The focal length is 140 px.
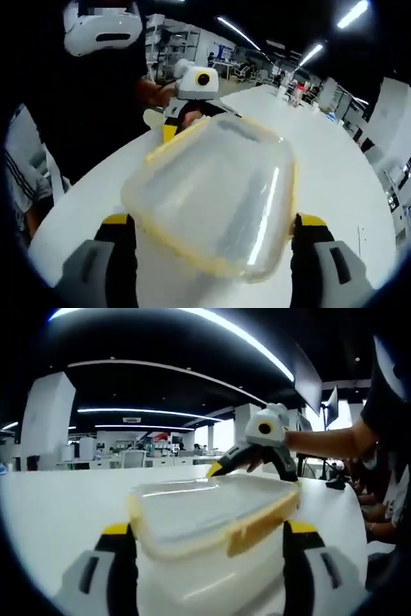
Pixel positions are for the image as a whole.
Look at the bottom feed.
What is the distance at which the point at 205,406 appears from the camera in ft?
15.063

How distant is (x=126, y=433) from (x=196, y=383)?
3928mm

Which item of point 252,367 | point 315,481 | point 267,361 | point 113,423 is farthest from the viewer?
point 113,423

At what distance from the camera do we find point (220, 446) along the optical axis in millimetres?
5415

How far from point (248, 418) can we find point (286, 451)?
4389mm

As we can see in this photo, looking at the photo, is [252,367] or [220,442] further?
[220,442]

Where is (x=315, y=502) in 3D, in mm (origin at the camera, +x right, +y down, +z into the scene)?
(286, 108, 259)

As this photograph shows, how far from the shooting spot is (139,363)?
73.07 inches

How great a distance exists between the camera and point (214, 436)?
5.522 m

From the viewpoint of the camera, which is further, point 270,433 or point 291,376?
point 291,376

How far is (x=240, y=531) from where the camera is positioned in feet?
0.225

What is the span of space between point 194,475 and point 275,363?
8.375ft

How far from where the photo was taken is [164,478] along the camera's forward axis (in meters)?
0.604

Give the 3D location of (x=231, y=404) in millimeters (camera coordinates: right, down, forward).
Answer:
(871, -2030, 4495)

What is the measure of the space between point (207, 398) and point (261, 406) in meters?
2.047

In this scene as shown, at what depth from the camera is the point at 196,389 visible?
3465 mm

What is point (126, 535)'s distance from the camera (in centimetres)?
7.1
